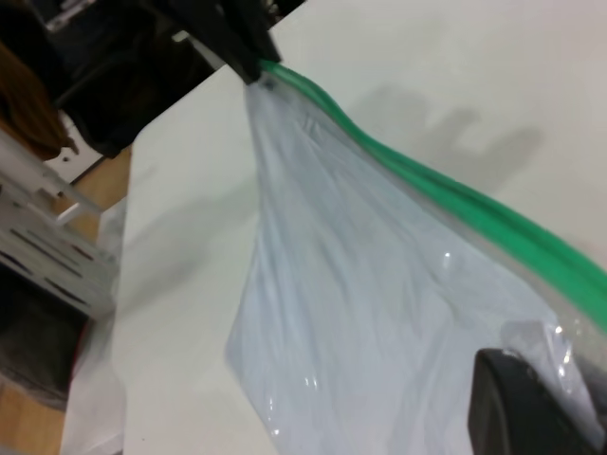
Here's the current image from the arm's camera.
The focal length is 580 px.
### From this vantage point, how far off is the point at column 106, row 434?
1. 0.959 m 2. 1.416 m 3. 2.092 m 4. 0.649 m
1

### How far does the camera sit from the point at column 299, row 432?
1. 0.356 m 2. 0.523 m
1

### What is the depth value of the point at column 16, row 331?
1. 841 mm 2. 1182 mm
2

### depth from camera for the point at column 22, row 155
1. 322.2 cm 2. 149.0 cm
2

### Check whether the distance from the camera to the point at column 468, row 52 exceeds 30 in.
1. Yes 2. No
2

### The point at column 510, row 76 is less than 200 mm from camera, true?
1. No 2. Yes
1

